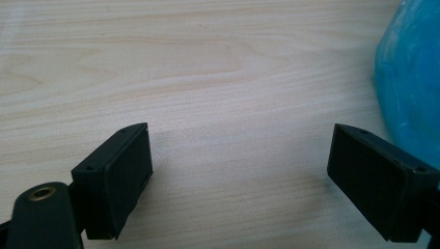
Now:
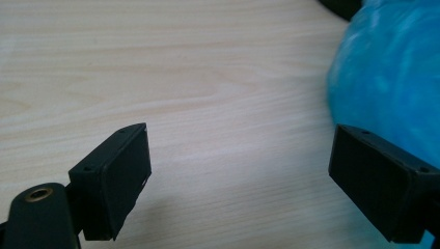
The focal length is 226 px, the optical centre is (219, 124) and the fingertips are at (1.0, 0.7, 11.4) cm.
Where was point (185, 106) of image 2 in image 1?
[206, 83]
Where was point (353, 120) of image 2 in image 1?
[408, 103]
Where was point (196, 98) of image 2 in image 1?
[219, 74]
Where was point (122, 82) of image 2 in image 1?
[138, 55]
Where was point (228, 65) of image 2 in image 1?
[256, 36]
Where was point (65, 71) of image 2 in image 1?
[77, 42]
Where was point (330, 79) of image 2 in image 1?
[381, 52]
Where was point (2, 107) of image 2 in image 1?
[14, 83]
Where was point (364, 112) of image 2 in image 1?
[424, 94]
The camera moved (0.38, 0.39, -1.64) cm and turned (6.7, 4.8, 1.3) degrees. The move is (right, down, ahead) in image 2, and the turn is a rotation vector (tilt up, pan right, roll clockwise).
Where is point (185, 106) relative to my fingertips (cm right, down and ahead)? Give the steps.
Same point in image 1: (206, 83)
Lens distortion: small
With the camera's turn undone = (206, 83) rotated by (-6.7, -4.8, -1.3) degrees = (187, 110)
Shift in y = 110 - 106 = 4 px, too small to triangulate
Depth ~ 14.8 cm
Right of the camera = (x - centre x) * depth / focal length = (185 - 219) * 14.8 / 226 = -2.2 cm
Down from the camera = (y - centre y) * depth / focal length = (106 - 124) * 14.8 / 226 = -1.2 cm
Offset = (right, down, depth) - fingertips = (-2.2, -1.2, 14.8) - (1.0, 0.7, 11.4) = (-3.2, -1.9, 3.4) cm
Between the fingers? no
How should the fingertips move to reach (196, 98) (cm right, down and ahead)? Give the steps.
Same point in image 1: (219, 74)
Lens distortion: small
With the camera's turn undone = (219, 74) rotated by (-6.7, -4.8, -1.3) degrees = (199, 101)
Shift in x = 199 - 196 = 3 px, too small to triangulate
Depth ~ 15.3 cm
Right of the camera = (x - centre x) * depth / focal length = (196 - 219) * 15.3 / 226 = -1.6 cm
Down from the camera = (y - centre y) * depth / focal length = (98 - 124) * 15.3 / 226 = -1.8 cm
Offset = (right, down, depth) - fingertips = (-1.6, -1.8, 15.3) - (1.0, 0.7, 11.4) = (-2.6, -2.5, 3.9) cm
Between the fingers? no
